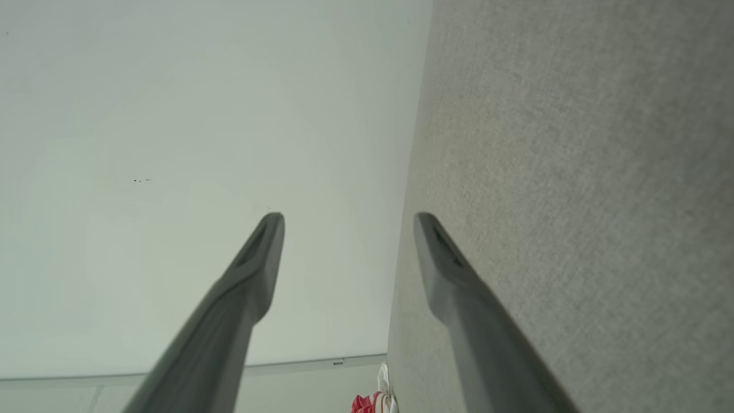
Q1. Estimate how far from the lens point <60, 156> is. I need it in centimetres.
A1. 58.2 cm.

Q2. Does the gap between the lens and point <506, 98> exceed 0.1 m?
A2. Yes.

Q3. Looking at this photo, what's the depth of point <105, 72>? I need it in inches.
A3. 20.4 in.

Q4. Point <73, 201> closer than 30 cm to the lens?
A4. No.

